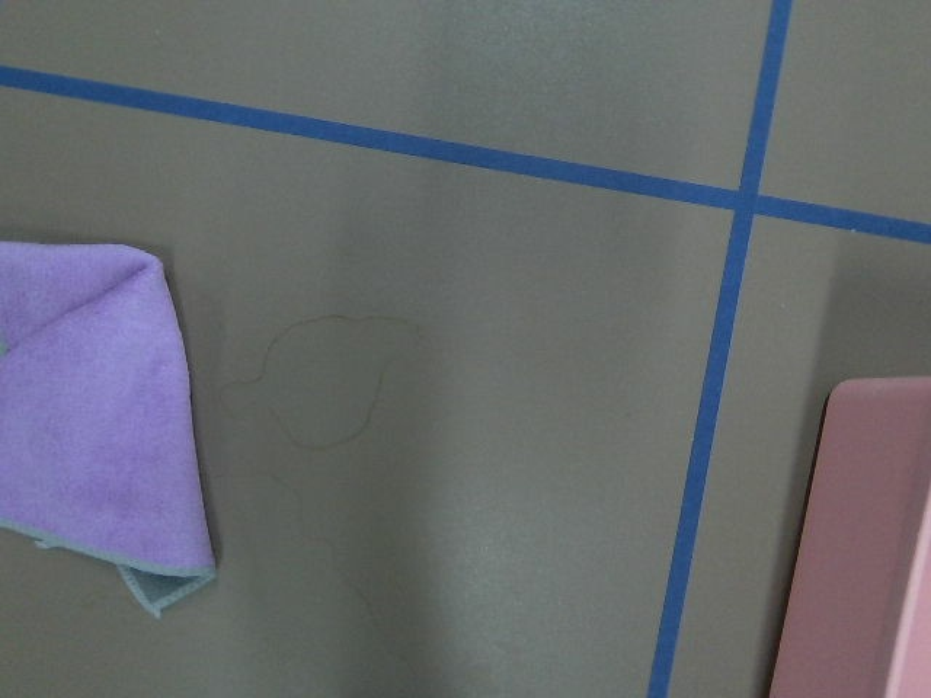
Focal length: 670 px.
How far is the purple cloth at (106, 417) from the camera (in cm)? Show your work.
Actual size ≈ 15.3 cm
Edges: (106, 245), (106, 559)
Size in pixels = 559 - 245 = 314 px
Distance = focal length · actual size / size in pixels = 670 · 15.3 / 314 = 32.6 cm
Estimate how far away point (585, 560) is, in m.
0.34
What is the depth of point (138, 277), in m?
0.32
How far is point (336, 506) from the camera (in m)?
0.34
